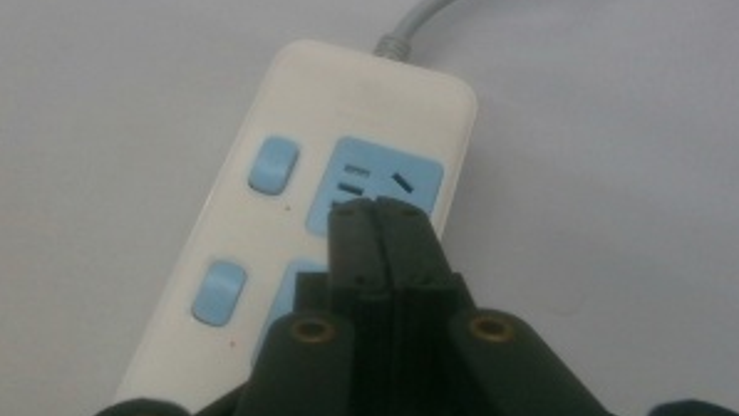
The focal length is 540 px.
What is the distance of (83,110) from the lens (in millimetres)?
203

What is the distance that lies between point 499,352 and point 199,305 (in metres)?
0.102

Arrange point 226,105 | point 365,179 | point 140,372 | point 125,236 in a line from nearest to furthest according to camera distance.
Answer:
point 140,372, point 365,179, point 125,236, point 226,105

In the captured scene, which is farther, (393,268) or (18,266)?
(18,266)

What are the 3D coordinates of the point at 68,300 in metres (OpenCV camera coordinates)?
(-0.103, 0.032, 0.175)

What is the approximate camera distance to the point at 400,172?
0.166 metres

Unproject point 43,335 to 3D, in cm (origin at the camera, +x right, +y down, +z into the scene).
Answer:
(-10.9, 4.3, 17.0)

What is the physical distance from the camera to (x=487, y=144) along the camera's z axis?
206 mm

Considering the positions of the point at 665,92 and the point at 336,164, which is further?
the point at 665,92

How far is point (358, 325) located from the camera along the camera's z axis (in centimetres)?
7.9

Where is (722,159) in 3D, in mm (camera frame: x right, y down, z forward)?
(129, -18, 208)

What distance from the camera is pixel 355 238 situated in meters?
0.095

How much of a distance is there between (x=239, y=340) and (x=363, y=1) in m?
0.154

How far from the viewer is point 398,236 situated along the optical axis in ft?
0.313

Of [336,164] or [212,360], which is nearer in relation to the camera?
[212,360]

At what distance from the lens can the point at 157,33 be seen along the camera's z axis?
219 millimetres

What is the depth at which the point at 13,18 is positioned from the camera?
0.716ft

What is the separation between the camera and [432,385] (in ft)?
0.262

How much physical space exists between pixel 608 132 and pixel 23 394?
224 millimetres

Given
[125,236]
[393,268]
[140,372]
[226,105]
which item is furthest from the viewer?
[226,105]

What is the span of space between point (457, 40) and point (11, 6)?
193 mm

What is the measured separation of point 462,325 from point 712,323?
150 millimetres

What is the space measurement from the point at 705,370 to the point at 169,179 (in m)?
0.191
